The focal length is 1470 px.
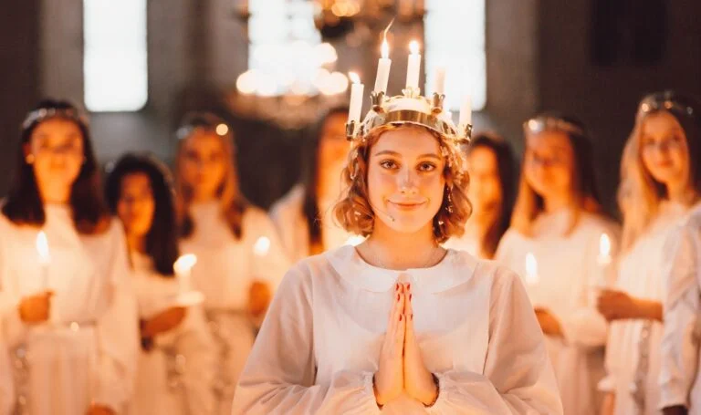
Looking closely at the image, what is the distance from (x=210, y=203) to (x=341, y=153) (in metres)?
0.82

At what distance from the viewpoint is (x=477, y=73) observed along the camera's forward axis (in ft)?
59.2

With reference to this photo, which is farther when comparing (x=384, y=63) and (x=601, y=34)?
(x=601, y=34)

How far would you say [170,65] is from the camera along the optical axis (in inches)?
709

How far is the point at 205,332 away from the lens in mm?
7828

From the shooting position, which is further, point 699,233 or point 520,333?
point 699,233

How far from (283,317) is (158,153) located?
13.6m

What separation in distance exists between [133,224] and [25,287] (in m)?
1.22

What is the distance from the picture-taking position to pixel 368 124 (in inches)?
160

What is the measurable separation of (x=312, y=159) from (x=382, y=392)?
4298 mm

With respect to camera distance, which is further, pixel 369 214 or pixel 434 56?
pixel 434 56

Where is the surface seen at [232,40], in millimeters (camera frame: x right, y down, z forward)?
(-1459, -2061, 18172)

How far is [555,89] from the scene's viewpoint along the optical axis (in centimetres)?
1681

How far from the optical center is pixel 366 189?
4.09 meters

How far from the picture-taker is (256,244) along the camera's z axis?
7938 millimetres

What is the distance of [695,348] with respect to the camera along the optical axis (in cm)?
561

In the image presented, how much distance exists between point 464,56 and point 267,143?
2729 mm

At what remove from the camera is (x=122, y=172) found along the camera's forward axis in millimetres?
7648

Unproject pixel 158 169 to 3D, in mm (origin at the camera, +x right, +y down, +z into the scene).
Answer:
(-993, -198, 7613)

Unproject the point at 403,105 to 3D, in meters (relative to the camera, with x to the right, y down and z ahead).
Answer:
(0.15, -0.28, 4.02)

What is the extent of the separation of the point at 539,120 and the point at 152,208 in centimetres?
202

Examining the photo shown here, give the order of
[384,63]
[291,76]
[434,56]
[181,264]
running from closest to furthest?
[384,63] < [181,264] < [291,76] < [434,56]

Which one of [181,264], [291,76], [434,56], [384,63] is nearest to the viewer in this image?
[384,63]
